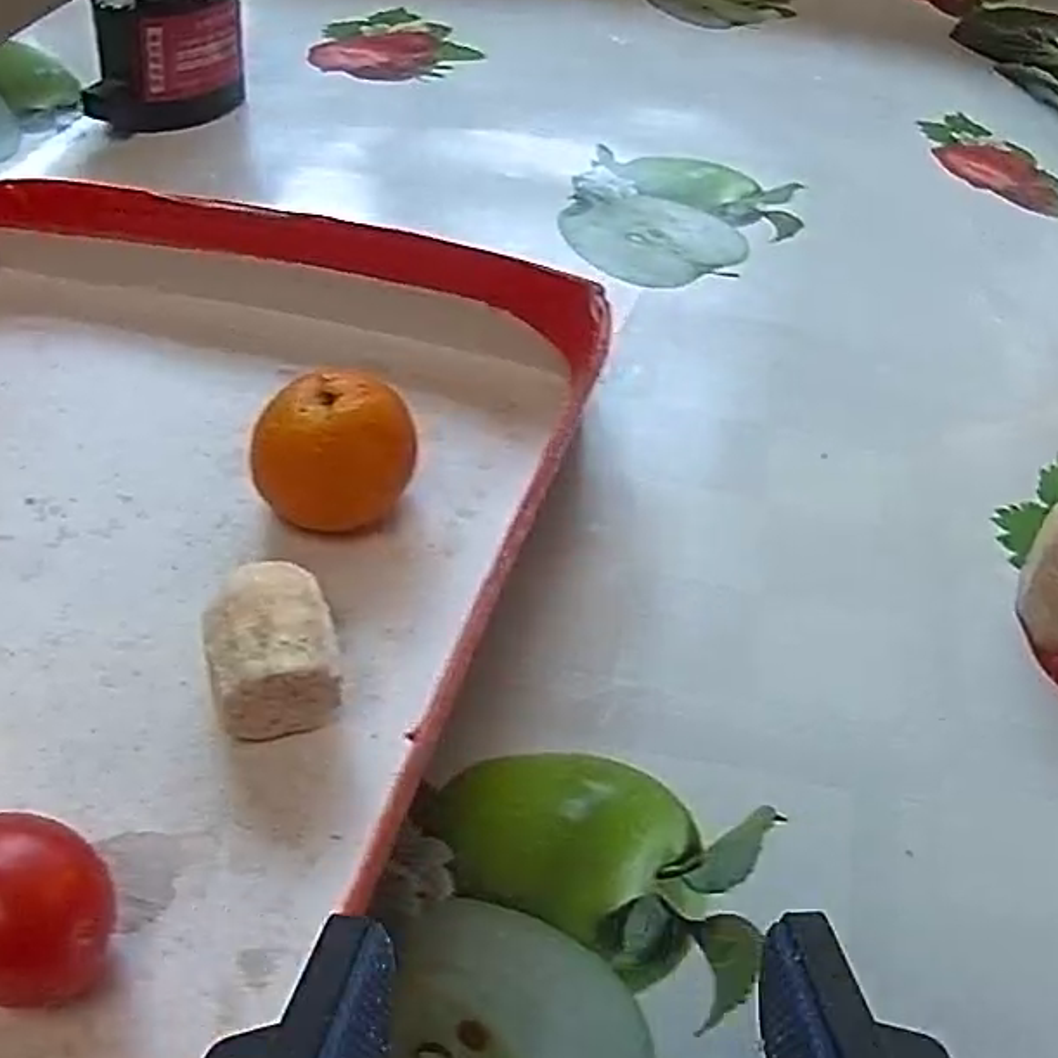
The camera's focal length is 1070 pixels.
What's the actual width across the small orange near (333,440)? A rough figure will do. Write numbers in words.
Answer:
Three centimetres.
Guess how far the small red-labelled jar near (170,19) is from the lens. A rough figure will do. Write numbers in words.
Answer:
Thirty-one centimetres.
